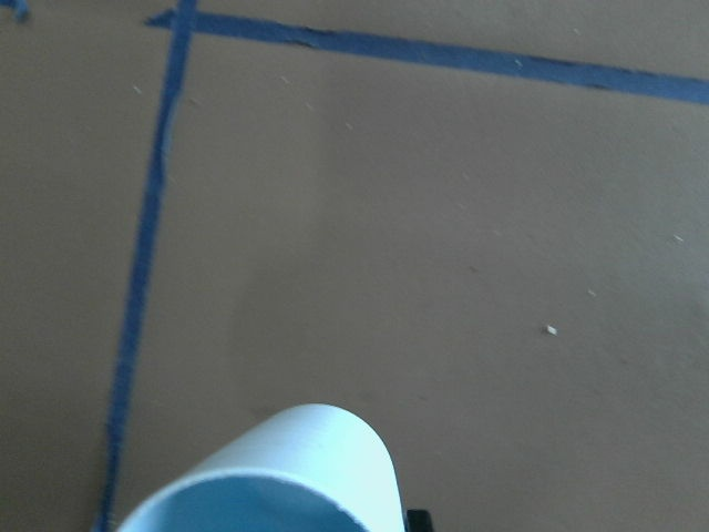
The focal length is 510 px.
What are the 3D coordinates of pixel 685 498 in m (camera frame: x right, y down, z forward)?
(0.139, 0.099, 0.215)

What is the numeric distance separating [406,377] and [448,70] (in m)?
0.138

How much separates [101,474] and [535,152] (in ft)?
0.819

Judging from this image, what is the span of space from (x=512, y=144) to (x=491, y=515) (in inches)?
6.40

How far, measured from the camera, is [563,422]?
22.1cm

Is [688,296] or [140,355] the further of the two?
[140,355]

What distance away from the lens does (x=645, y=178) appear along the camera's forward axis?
0.219m

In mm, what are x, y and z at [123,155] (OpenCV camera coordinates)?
(-111, -52, 244)

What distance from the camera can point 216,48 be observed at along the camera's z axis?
0.786 ft

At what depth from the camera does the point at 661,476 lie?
21.6 cm

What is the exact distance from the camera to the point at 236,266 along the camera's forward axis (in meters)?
0.237

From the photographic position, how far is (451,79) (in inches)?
8.97

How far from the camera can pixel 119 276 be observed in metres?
0.244

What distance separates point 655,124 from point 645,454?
0.141 meters

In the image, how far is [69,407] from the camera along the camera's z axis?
24.5cm

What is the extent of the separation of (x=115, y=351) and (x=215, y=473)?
6.00 inches

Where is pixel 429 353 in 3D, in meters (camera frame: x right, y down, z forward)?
(0.033, 0.039, 0.227)

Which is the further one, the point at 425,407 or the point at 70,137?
the point at 70,137

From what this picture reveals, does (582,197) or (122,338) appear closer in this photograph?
(582,197)

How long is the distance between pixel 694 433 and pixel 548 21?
18.7cm

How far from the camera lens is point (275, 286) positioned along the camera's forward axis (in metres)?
0.235
